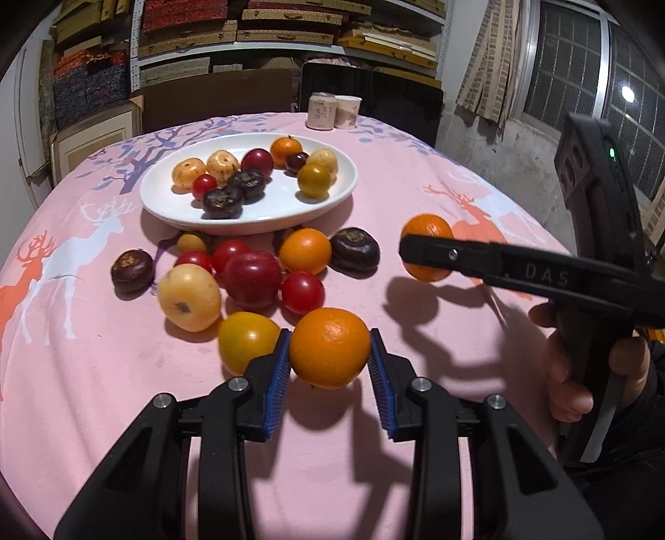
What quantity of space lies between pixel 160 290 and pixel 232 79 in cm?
139.1

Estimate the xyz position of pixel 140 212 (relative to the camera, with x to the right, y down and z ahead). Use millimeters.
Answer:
(-223, -73, 236)

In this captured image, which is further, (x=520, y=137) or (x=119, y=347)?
(x=520, y=137)

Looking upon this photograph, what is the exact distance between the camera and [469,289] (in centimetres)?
20.8

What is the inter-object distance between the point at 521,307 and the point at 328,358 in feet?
0.705

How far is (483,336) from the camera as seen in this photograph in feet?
0.560

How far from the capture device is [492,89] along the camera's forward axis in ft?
3.079

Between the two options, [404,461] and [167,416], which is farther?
[404,461]

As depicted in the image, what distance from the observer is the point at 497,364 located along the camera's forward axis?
0.152 metres

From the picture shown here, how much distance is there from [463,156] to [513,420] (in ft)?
6.083

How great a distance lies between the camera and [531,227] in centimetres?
31.5

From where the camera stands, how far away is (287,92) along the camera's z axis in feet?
3.726

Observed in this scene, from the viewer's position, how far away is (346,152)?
0.430 m

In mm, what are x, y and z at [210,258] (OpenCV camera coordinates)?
(-88, -11, 176)

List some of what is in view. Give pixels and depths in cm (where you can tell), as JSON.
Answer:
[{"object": "dark fruit", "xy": [353, 249], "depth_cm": 20.0}, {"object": "red plum", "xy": [251, 278], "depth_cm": 14.9}, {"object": "yellow fruit", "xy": [247, 340], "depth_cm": 11.7}, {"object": "paper cup", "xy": [347, 111], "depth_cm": 52.9}, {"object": "can", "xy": [321, 110], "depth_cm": 49.7}, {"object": "white oval plate", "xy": [249, 218]}]

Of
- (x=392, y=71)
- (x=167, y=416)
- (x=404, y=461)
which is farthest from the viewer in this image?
(x=392, y=71)

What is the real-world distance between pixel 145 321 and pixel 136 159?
0.402 metres

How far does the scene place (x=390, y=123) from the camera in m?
1.378
